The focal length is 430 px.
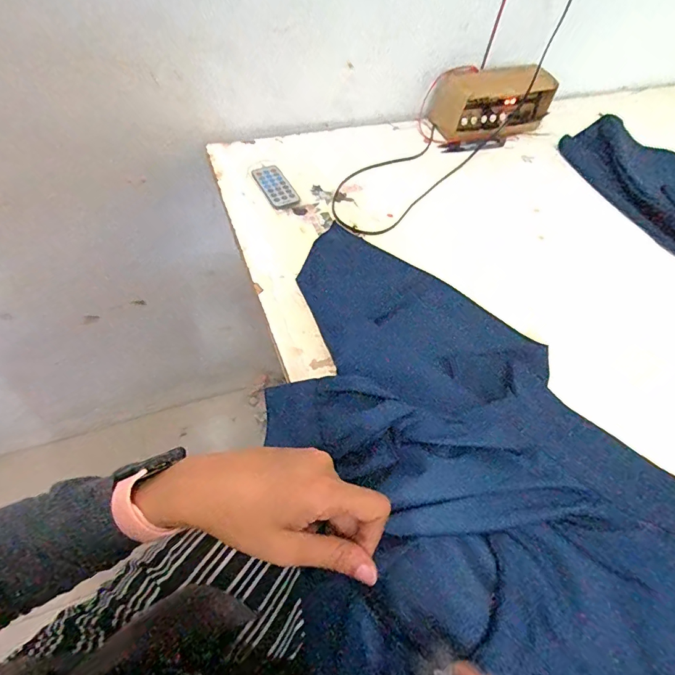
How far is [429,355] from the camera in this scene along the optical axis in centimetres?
43.4

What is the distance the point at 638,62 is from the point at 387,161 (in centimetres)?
88.3

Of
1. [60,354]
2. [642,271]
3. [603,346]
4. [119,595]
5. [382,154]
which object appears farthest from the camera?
[60,354]

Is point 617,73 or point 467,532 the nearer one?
point 467,532

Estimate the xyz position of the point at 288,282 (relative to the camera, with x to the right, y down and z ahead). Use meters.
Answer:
(-0.058, -0.066, 0.507)

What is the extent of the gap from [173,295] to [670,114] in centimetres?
102.2

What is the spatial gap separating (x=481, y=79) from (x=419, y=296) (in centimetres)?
40.2

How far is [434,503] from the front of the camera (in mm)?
328

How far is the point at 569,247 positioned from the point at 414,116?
33.7 centimetres

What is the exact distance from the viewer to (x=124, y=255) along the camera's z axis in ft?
2.546

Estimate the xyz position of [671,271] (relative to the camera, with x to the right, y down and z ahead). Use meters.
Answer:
(0.441, -0.088, 0.564)

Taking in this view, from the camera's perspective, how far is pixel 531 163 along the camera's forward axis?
682mm

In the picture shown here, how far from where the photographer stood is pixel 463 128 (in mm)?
681

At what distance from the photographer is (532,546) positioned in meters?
0.329

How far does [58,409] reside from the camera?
1008 millimetres

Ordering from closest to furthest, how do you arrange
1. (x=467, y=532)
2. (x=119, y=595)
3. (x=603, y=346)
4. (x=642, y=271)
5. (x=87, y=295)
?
1. (x=467, y=532)
2. (x=119, y=595)
3. (x=603, y=346)
4. (x=642, y=271)
5. (x=87, y=295)

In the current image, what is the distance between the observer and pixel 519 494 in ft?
1.117

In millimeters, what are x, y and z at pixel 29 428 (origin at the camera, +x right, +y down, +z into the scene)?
(-726, 215, 1008)

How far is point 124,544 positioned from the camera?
363 millimetres

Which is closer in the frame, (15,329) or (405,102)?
(405,102)

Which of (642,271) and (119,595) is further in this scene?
(642,271)

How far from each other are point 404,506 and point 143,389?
2.965ft

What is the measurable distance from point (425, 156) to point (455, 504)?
53.0 centimetres
